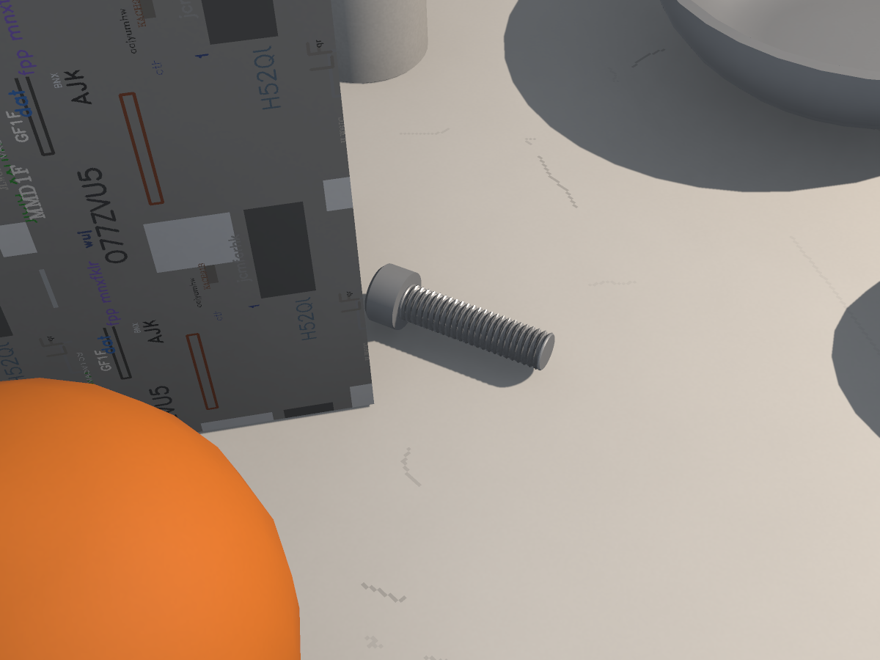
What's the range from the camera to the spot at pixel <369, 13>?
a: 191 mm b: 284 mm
b
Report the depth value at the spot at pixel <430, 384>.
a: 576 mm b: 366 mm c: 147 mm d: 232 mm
d
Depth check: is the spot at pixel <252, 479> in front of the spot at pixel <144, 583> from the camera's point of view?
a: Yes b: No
b
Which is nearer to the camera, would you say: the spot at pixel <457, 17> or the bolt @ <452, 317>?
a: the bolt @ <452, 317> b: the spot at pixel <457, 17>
a
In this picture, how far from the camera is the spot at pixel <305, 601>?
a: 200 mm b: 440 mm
a
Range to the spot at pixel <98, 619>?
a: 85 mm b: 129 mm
b
